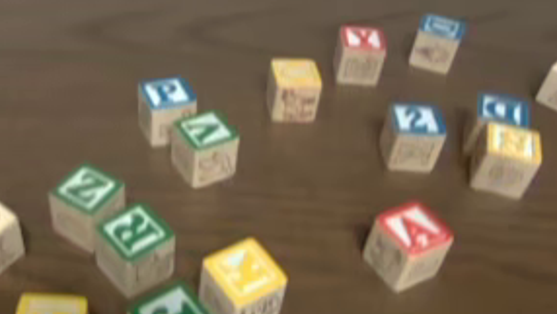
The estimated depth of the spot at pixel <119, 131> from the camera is 15.9 inches.
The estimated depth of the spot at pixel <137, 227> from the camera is 12.1 inches.
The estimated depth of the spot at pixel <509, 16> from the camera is 23.0 inches.
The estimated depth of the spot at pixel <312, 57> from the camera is 19.7 inches.
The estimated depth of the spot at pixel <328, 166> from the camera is 16.0 inches.
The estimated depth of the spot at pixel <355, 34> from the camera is 18.6 inches.
